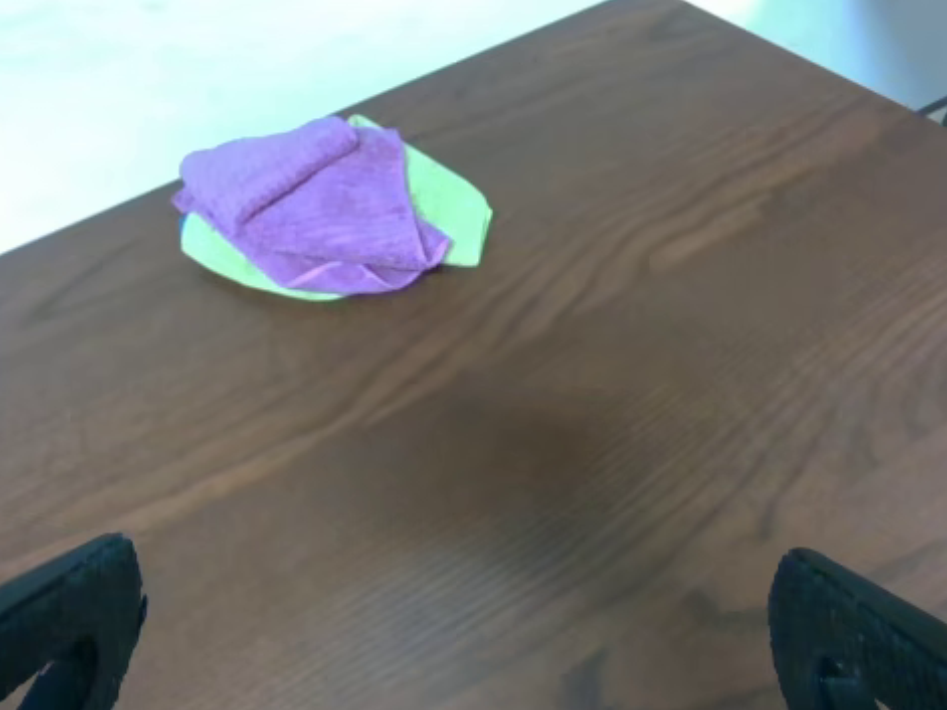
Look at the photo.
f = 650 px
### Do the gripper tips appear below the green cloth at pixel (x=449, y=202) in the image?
yes

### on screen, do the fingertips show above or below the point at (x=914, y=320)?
below

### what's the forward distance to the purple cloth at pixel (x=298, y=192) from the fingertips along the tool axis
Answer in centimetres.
38.7 cm

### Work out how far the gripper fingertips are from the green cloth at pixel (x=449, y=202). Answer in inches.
16.5 in

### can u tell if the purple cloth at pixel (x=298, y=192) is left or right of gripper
left

